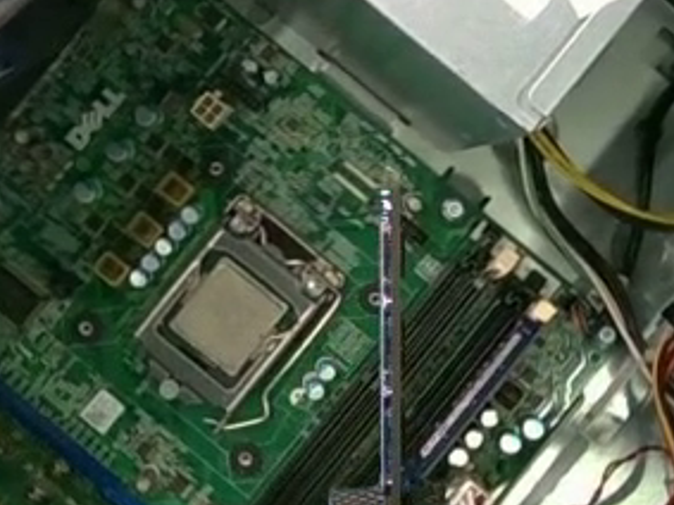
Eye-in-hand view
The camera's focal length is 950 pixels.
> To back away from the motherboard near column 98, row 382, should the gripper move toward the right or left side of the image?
Right
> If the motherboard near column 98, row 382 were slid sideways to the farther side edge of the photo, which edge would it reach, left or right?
Right
